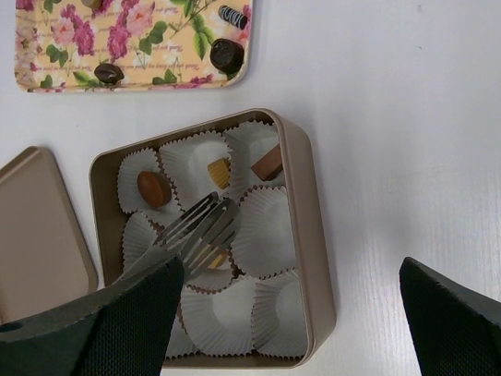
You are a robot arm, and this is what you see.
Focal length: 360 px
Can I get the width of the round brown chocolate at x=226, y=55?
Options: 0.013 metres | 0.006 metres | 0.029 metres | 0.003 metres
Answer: 0.029 metres
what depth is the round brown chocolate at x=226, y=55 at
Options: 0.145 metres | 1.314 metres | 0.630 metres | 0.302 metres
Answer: 0.302 metres
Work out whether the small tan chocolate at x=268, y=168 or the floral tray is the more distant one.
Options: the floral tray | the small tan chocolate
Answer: the floral tray
